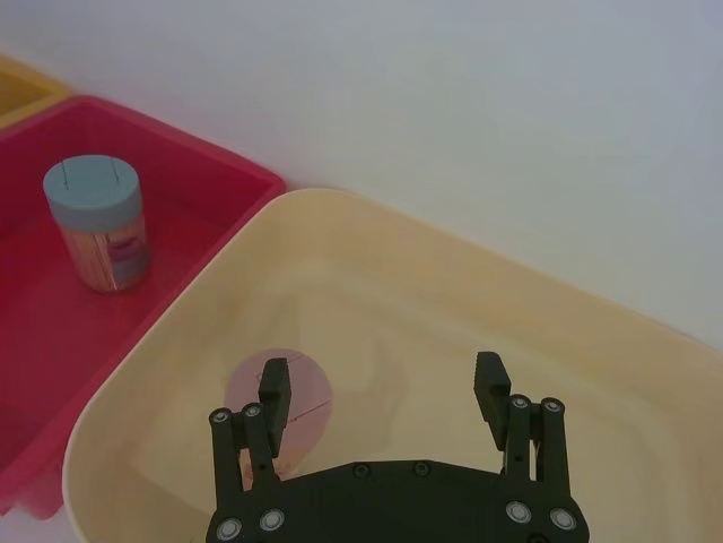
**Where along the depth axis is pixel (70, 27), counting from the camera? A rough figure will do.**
30 cm.

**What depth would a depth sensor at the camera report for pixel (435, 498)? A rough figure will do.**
10 cm.

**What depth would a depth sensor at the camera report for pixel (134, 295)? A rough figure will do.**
30 cm.

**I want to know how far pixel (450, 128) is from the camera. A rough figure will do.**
26 cm.

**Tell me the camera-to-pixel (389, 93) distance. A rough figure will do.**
26 cm.

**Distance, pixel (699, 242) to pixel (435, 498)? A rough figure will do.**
24 cm.

